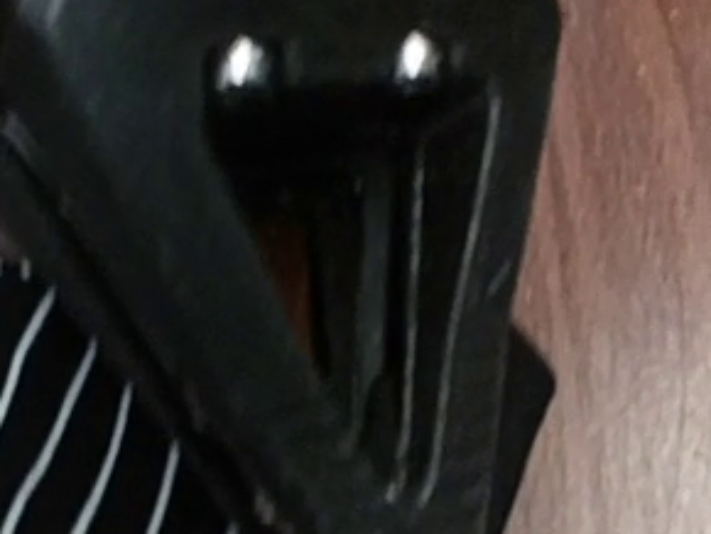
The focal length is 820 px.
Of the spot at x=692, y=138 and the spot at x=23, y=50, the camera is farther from the spot at x=692, y=138.
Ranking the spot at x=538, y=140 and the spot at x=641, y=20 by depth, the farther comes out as the spot at x=641, y=20.
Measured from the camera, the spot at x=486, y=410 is 9.1 centimetres away.
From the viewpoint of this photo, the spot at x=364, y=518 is 8.3 centimetres away.
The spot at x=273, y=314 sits 7.7 centimetres from the camera.
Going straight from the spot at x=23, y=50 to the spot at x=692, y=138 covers 12.2 centimetres.
